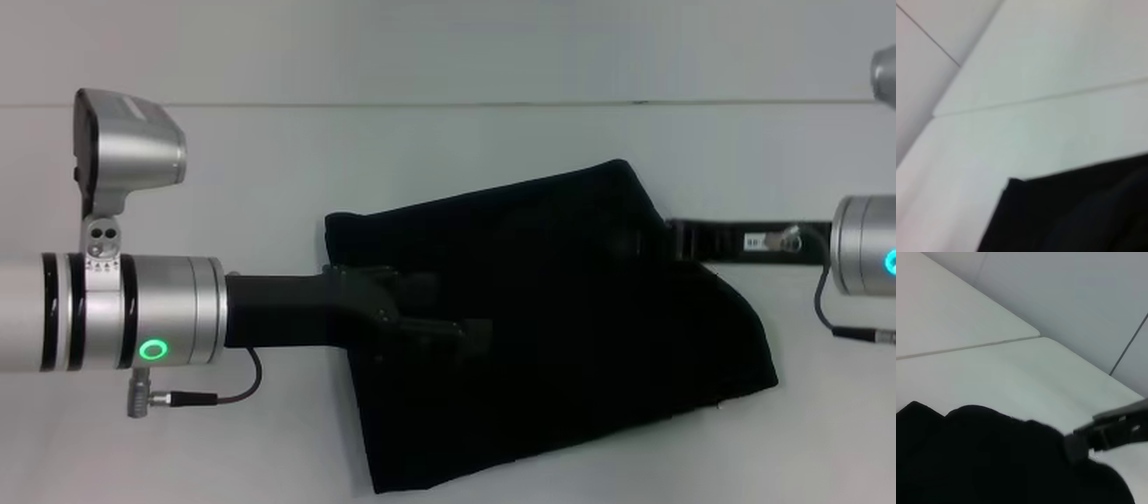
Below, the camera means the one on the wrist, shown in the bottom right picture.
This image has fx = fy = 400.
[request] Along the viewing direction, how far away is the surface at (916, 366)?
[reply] roughly 49.2 cm
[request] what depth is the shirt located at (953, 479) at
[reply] roughly 33.1 cm
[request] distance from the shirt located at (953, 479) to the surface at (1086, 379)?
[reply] roughly 45.5 cm
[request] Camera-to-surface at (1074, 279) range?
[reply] roughly 84.0 cm
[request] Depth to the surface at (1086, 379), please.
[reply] roughly 74.3 cm
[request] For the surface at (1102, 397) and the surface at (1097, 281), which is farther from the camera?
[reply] the surface at (1097, 281)
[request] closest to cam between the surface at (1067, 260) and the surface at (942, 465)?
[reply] the surface at (942, 465)
